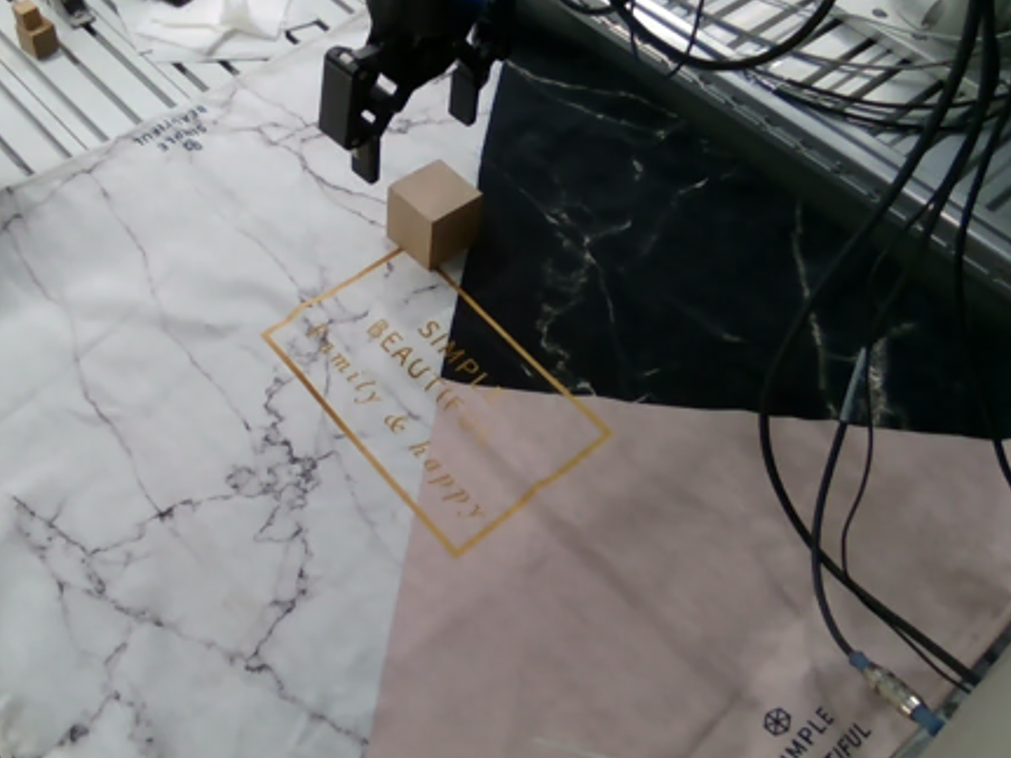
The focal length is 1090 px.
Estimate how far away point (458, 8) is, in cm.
62.5
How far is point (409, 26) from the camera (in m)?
0.63
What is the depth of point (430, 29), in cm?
63.0
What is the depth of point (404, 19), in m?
0.63
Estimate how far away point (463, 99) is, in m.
0.75
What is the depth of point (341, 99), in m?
0.65
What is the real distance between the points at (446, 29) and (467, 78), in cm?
10.5
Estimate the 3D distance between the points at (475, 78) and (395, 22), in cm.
11.5
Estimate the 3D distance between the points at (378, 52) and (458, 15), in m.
0.05
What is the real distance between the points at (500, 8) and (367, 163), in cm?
13.0
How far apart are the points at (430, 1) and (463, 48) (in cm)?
6.9
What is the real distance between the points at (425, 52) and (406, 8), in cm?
4.2
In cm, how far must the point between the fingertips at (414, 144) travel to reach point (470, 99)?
4.9
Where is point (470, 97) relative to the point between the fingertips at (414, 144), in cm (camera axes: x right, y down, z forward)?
3.8, -3.1, -0.3
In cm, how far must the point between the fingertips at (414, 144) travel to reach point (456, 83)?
5.1
